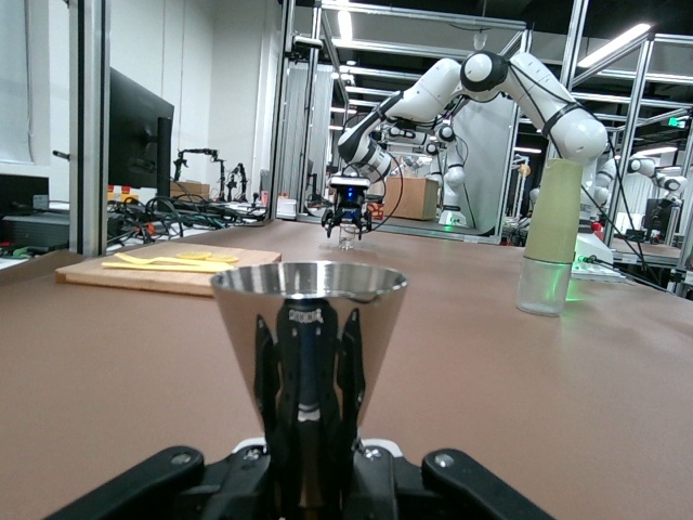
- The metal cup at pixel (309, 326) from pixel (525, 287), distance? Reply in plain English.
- Around 0.636 m, point to point.
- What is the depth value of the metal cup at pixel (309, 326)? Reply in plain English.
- Its depth is about 0.085 m.
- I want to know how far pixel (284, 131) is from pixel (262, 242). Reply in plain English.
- Just about 0.866 m.
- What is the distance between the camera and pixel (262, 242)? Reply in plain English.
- It's roughly 1.127 m from the lens.
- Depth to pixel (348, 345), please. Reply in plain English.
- Roughly 0.089 m from the viewpoint.
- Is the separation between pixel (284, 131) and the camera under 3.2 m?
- Yes
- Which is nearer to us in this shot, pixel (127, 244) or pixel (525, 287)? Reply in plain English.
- The closer one is pixel (525, 287).
